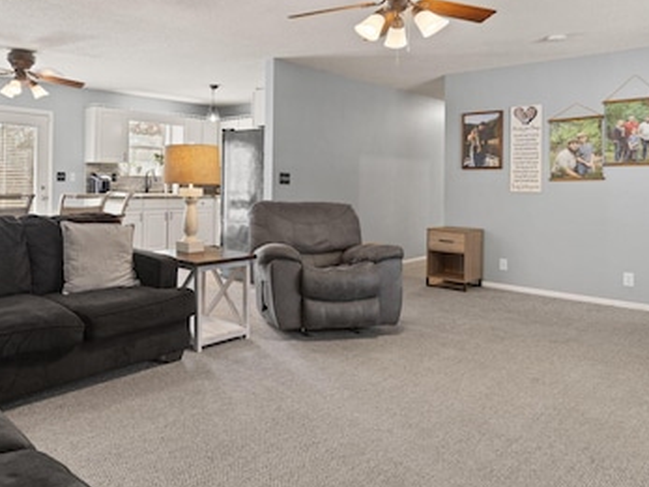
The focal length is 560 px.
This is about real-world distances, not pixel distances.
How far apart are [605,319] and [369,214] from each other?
2.89 m

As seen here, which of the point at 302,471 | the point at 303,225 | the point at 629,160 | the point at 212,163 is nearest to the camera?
the point at 302,471

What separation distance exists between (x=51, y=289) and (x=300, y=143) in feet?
11.0

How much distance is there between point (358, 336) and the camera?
4.19 m

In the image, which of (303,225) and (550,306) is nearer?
(303,225)

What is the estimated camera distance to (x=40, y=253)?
3.15m

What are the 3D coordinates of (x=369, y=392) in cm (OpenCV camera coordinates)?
(22, 77, 308)

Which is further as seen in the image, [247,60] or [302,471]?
[247,60]

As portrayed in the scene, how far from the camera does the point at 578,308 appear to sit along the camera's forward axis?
18.0 ft

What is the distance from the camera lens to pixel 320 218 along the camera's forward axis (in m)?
4.71

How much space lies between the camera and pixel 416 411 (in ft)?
9.43

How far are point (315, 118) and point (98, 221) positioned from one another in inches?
126

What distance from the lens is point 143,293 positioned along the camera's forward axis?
126 inches

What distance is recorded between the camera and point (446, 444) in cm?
254

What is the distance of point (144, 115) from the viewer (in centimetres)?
792

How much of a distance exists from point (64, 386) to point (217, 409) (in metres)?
0.88

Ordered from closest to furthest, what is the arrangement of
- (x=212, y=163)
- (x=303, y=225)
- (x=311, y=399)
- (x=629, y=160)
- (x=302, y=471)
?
(x=302, y=471) < (x=311, y=399) < (x=212, y=163) < (x=303, y=225) < (x=629, y=160)

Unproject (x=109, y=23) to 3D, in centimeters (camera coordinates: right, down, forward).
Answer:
(-178, -182, 427)

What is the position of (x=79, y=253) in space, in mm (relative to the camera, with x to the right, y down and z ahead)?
(-1478, 62, 3198)

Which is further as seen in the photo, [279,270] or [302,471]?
[279,270]

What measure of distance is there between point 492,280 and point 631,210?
149 centimetres

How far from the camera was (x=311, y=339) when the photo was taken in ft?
13.3

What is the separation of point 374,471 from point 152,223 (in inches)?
241
